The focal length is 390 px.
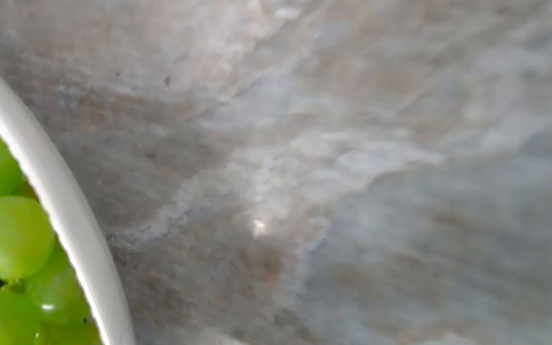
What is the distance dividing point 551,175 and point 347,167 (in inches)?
1.17

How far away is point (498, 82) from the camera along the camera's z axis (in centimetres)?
7.9

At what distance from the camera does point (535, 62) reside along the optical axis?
0.078 meters

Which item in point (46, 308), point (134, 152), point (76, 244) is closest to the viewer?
point (76, 244)

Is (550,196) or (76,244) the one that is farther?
(550,196)

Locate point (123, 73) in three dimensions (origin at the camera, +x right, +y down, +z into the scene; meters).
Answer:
(-0.039, -0.024, 0.097)

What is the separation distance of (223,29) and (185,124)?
2.2cm

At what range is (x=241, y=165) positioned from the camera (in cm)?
9.5

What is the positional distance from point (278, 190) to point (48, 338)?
0.066 metres

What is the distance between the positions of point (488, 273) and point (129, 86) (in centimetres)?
8.5

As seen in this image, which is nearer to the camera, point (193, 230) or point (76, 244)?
point (76, 244)

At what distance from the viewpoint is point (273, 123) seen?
0.295 feet

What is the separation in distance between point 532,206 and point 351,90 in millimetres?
34

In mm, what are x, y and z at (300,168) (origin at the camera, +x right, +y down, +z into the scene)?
(4, -1, 91)

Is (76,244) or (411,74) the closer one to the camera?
(76,244)

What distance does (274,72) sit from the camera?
0.087 meters

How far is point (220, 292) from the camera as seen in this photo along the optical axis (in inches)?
4.16

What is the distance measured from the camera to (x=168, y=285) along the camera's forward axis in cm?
11.0

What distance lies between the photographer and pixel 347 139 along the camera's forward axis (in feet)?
0.286

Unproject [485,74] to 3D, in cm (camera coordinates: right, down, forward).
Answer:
(3.2, -1.4, 8.0)

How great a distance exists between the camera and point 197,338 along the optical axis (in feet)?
0.368

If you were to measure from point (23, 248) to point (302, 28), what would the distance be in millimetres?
72

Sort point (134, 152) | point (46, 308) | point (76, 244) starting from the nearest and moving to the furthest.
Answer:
1. point (76, 244)
2. point (46, 308)
3. point (134, 152)
